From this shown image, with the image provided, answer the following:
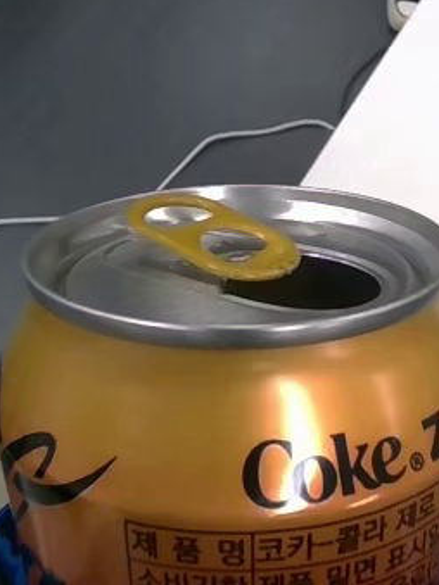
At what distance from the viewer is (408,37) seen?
550 mm

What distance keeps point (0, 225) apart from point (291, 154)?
57.3 cm

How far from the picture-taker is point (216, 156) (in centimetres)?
131.1

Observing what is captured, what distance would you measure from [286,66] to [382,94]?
86.6 cm

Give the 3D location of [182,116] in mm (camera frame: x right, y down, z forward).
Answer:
(-73, -351, 1344)

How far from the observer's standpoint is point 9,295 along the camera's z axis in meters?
1.277

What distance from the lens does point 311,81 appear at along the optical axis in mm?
1336

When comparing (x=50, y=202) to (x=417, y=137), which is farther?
(x=50, y=202)

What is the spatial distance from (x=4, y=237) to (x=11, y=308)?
0.140m

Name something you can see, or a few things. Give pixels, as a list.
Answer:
- can [244,475]

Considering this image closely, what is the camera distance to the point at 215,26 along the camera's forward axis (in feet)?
4.573

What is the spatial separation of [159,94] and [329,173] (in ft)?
3.007

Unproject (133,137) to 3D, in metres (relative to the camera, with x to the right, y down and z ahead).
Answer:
(-0.168, -0.308, 1.341)

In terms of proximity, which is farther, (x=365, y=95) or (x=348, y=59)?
(x=348, y=59)

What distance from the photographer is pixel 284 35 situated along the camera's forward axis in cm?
137.3

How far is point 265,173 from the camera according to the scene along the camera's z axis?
1.291 m

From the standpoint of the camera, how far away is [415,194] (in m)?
0.514

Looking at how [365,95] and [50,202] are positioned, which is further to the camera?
[50,202]
